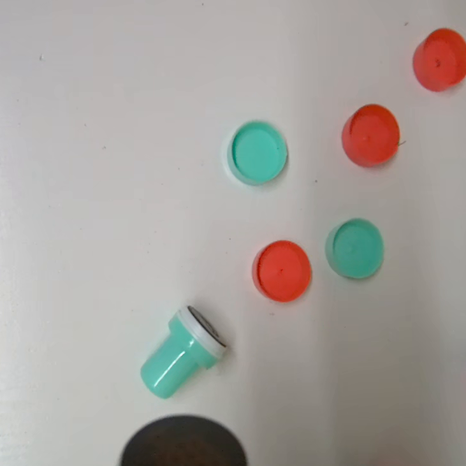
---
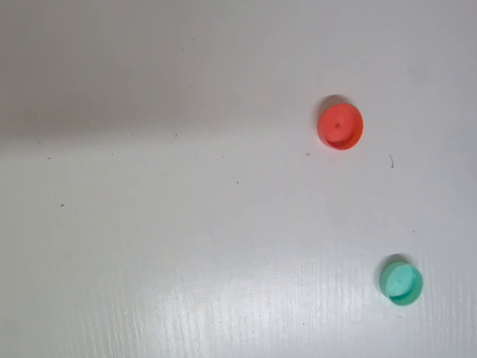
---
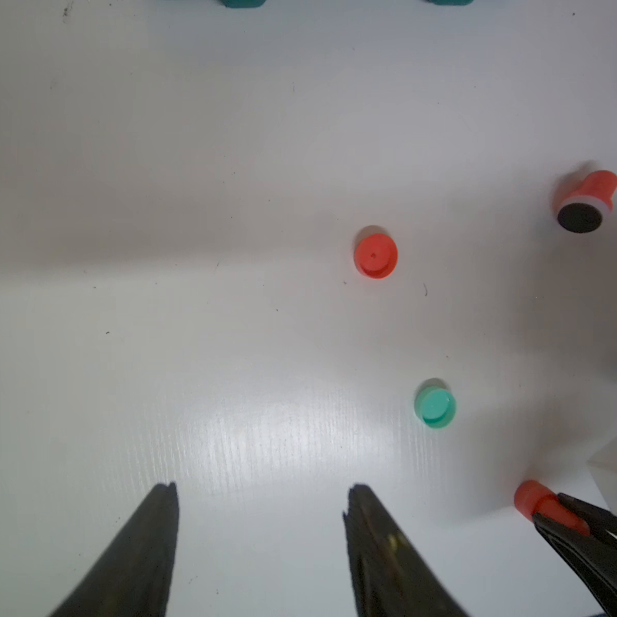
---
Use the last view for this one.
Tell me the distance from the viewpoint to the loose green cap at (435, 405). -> Roughly 23.7 cm
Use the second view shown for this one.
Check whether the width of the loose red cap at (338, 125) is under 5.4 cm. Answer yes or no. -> Yes
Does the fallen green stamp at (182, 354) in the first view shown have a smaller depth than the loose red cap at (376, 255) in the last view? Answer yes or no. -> Yes
